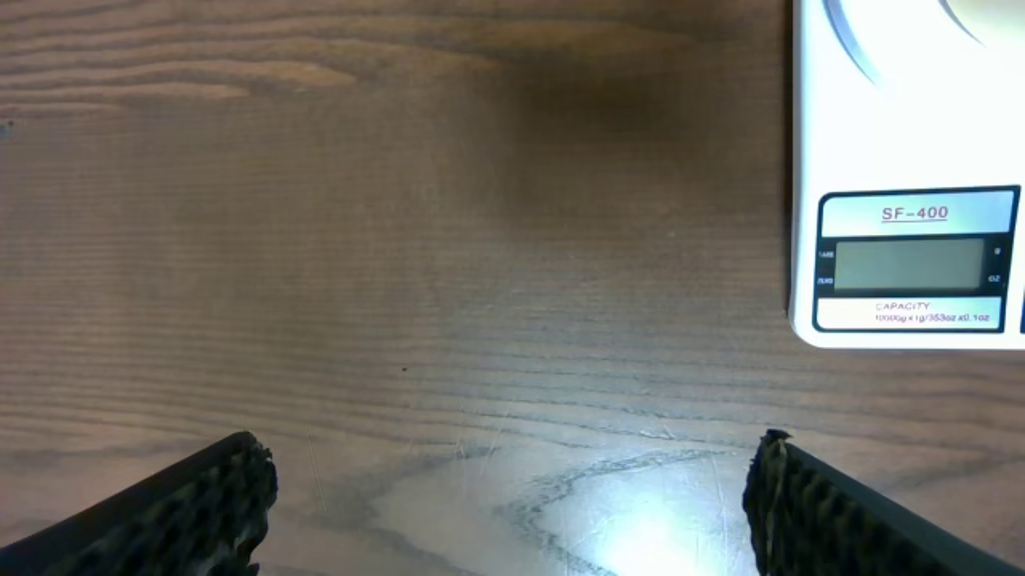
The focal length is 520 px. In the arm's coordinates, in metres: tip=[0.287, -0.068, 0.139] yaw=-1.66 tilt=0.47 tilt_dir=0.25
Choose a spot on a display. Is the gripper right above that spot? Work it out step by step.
Display: pixel (891, 264)
Going straight down, the gripper lands at: (566, 357)
Gap right in the picture ≈ 0.126 m
Gap up in the picture ≈ 0.043 m
Picture right, in the arm's axes = (cos(yaw), sin(yaw)) = (cos(-1.66), sin(-1.66)) = (-0.089, -0.996)
Picture up, in the arm's axes = (-sin(yaw), cos(yaw)) = (0.996, -0.089)
Move = gap right × picture right + gap up × picture up = 0.126 × (-0.089, -0.996) + 0.043 × (0.996, -0.089) = (0.032, -0.129) m
Goal = tip + move = (0.287, -0.068) + (0.032, -0.129) = (0.319, -0.197) m
Distance to move = √(0.032² + (-0.129)²) = 0.133 m
Lined up (within 0.02 m)? 0.133 ≥ 0.02, so no
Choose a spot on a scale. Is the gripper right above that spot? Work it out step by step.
Scale: pixel (908, 66)
Going straight down, the gripper lands at: (566, 357)
Gap right in the picture ≈ 0.122 m
Gap up in the picture ≈ 0.113 m
Picture right, in the arm's axes = (cos(yaw), sin(yaw)) = (cos(-1.66), sin(-1.66)) = (-0.089, -0.996)
Picture up, in the arm's axes = (-sin(yaw), cos(yaw)) = (0.996, -0.089)
Move = gap right × picture right + gap up × picture up = 0.122 × (-0.089, -0.996) + 0.113 × (0.996, -0.089) = (0.102, -0.132) m
Goal = tip + move = (0.287, -0.068) + (0.102, -0.132) = (0.389, -0.200) m
Distance to move = √(0.102² + (-0.132)²) = 0.167 m
Lined up (within 0.02 m)? 0.167 ≥ 0.02, so no
